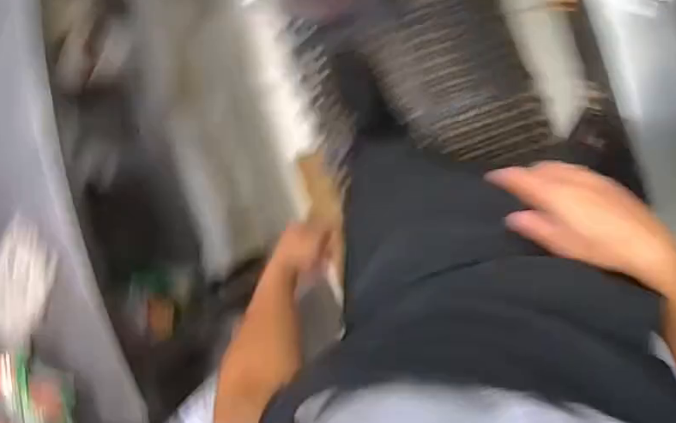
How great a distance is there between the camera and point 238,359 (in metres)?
0.450

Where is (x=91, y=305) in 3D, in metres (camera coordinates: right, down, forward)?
(-0.329, 0.119, 0.631)

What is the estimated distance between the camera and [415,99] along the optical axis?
1.320 m

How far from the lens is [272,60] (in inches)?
54.73

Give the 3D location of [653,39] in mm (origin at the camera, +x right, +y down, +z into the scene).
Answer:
(354, -203, 503)

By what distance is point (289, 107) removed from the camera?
1.373m

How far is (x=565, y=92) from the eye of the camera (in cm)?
109.3

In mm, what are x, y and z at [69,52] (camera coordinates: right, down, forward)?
(-511, -281, 851)

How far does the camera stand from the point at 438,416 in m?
0.237

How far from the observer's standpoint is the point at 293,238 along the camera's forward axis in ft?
2.223

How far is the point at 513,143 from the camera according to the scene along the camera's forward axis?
1.248 meters

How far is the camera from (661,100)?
53.2cm
